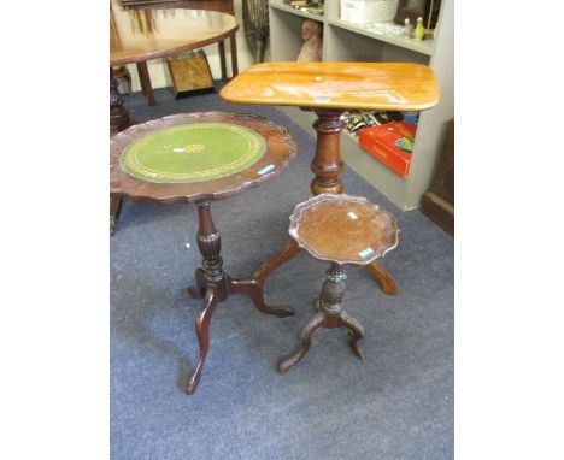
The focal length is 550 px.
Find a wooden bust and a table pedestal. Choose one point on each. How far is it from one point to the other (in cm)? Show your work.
Wooden bust: at (311, 41), depth ≈ 269.1 cm
Table pedestal: at (217, 288), depth ≈ 157.4 cm
Gap across the image ≈ 113.0 cm
Depth gap = 269.1 - 157.4 = 111.7 cm
Straight-line distance = √(gap across the image² + depth gap²) = √(113.0² + 111.7²) = 158.9 cm
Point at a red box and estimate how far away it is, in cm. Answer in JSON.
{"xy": [387, 145], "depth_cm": 212.3}
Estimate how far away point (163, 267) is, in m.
1.922
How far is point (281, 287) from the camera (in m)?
1.817
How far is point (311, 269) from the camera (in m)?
1.885
